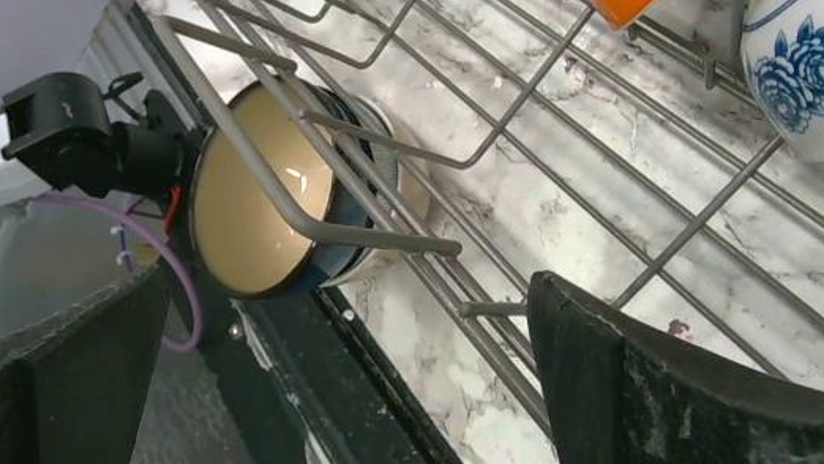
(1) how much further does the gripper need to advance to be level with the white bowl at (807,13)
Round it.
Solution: 7 centimeters.
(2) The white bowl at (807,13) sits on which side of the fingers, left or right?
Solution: Right.
